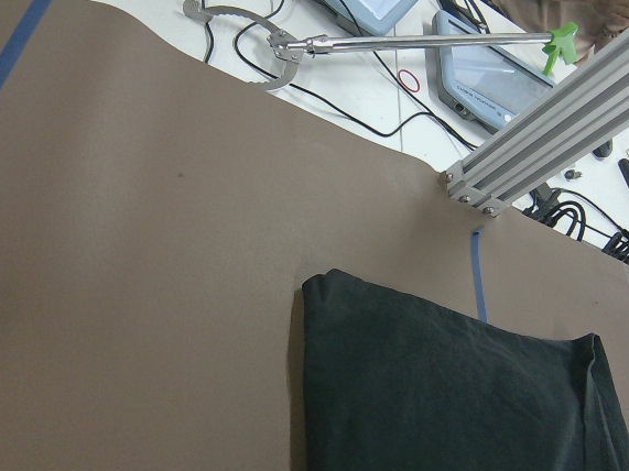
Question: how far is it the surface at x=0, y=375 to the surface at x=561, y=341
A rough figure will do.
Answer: The actual distance between the surface at x=0, y=375 and the surface at x=561, y=341 is close to 445 millimeters.

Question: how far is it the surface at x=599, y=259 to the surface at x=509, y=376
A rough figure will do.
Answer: The actual distance between the surface at x=599, y=259 and the surface at x=509, y=376 is close to 270 millimeters.

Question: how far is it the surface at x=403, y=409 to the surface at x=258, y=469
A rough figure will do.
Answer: The actual distance between the surface at x=403, y=409 and the surface at x=258, y=469 is close to 112 millimeters.

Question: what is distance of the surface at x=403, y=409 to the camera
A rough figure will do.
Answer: Along the camera's viewing axis, the surface at x=403, y=409 is 348 millimeters out.

